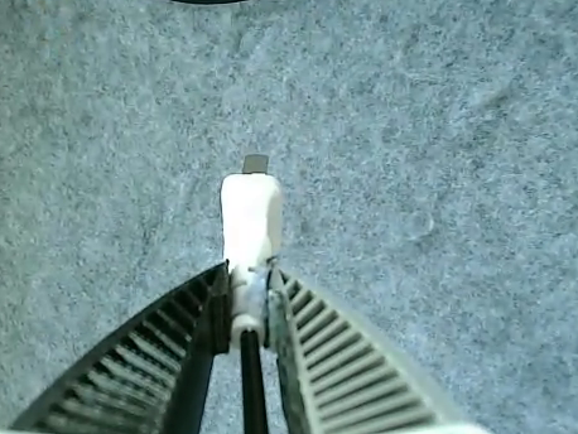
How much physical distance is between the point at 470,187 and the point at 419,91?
38 millimetres

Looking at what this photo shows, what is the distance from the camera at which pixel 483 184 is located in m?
0.20

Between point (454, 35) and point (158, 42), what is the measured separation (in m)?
0.11

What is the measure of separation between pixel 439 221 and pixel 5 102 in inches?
8.03

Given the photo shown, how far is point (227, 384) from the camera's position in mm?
270

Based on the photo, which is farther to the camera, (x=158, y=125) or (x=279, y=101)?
(x=158, y=125)

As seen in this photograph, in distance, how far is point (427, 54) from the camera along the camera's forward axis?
0.19 metres

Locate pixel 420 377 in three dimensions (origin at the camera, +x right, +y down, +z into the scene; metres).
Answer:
(0.020, 0.025, 0.091)

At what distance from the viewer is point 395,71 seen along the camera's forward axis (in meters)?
0.20

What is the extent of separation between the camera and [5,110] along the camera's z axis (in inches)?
10.43

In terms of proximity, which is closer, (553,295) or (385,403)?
(385,403)

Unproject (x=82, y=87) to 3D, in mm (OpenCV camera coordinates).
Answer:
(-91, -57, 245)

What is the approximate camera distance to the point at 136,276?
269 millimetres

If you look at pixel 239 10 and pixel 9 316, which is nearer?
pixel 239 10

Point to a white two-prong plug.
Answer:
(253, 221)

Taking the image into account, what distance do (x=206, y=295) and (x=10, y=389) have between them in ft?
0.89

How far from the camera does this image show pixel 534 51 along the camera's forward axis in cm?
18.0

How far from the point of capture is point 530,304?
207mm
